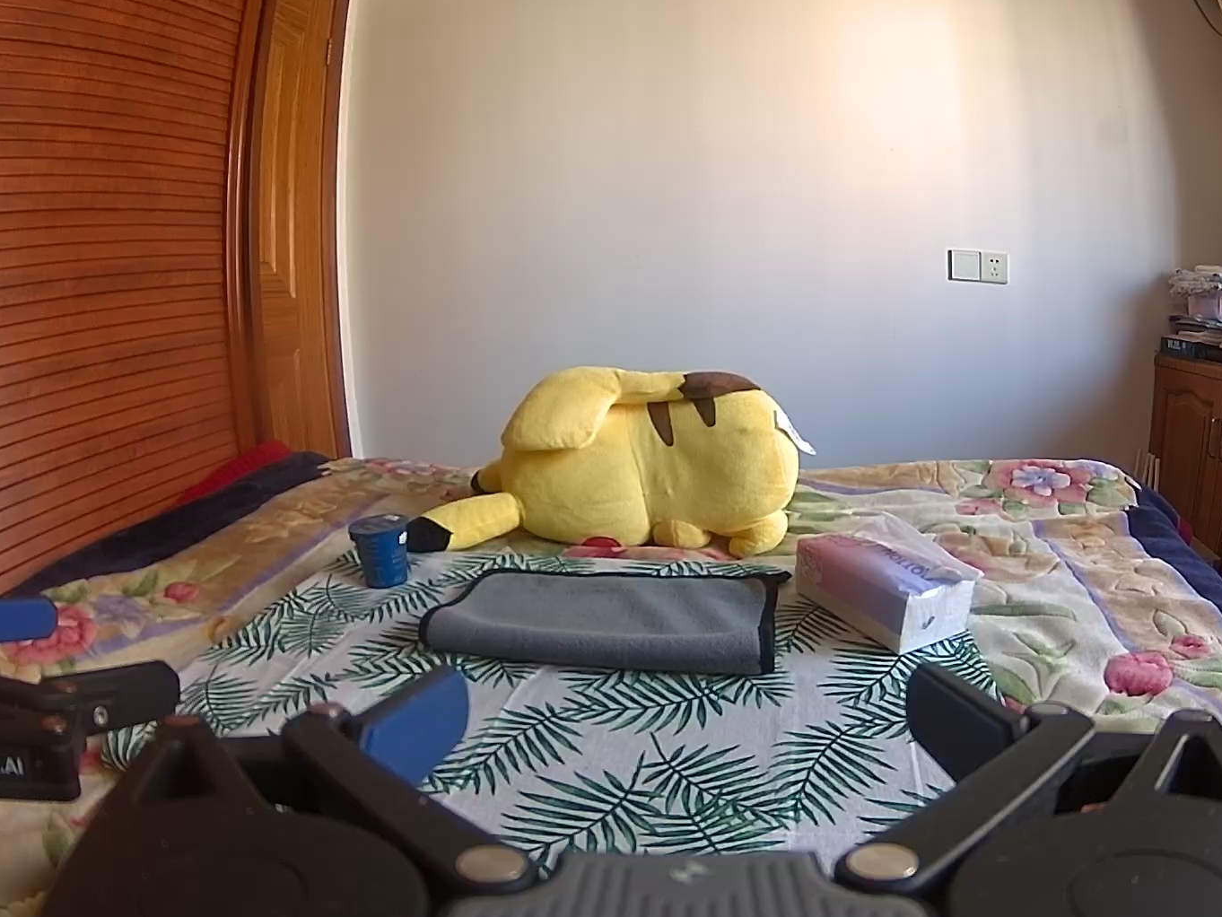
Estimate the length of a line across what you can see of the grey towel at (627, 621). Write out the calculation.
Real size ≈ 29.3 cm
Opposite edges: (423, 620), (773, 623)
Size in pixels = sqrt((773 - 423)^2 + (623 - 620)^2) = 350 px
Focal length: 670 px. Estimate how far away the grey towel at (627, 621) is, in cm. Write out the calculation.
Distance = focal length * real size / size in pixels = 670 * 29.3 / 350 = 56.1 cm
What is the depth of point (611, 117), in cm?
158.2
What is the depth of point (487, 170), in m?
1.67
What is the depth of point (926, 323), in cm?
162.9
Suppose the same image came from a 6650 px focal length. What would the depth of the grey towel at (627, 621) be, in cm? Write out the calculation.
Distance = focal length * real size / size in pixels = 6650 * 29.3 / 350 = 556.7 cm
